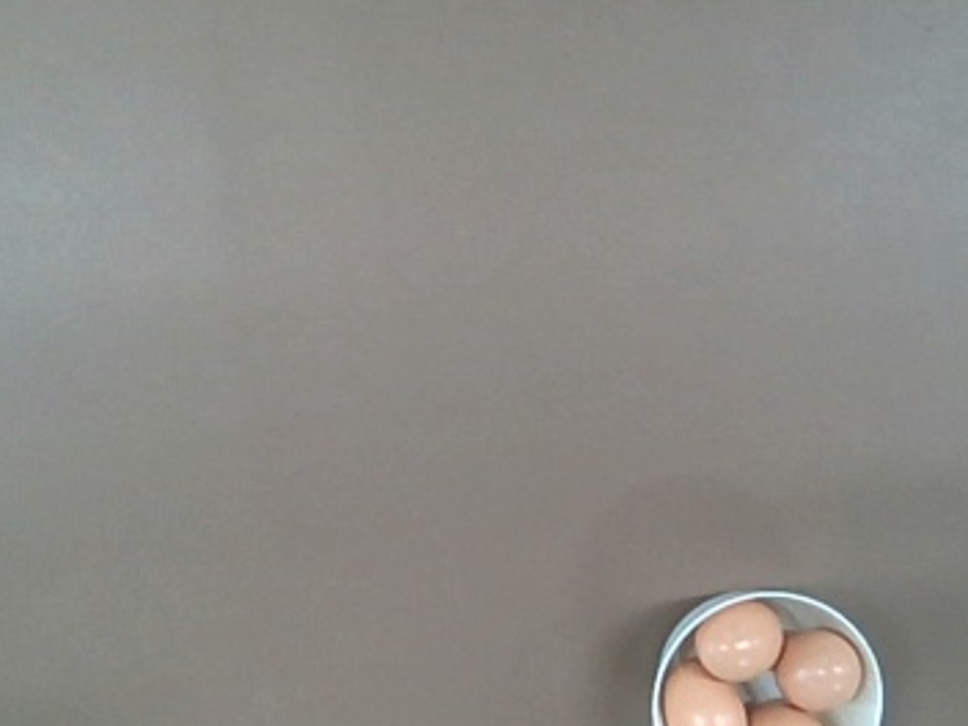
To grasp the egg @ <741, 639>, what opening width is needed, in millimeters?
approximately 44 mm
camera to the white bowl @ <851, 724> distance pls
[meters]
approximately 0.546 m
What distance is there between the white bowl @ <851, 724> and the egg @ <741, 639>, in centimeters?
approximately 7.7 cm
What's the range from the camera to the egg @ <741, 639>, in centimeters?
approximately 53.5 cm
